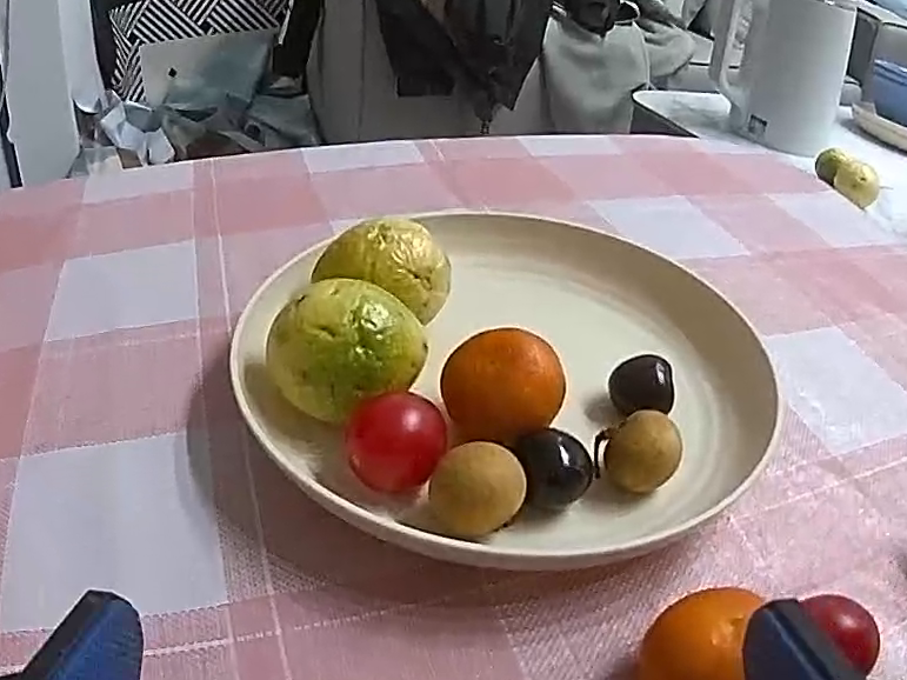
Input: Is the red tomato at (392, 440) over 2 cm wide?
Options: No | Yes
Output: Yes
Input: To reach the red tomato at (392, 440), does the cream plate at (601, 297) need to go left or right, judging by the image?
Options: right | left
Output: left
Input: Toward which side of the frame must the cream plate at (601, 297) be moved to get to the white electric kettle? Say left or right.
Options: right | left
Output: right
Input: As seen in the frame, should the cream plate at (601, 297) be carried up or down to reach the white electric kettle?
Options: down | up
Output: up
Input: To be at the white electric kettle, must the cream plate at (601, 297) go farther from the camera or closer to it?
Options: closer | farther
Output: farther
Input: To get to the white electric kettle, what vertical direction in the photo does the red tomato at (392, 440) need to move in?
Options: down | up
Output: up
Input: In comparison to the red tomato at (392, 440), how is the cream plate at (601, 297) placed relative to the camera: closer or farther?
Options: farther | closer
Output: farther
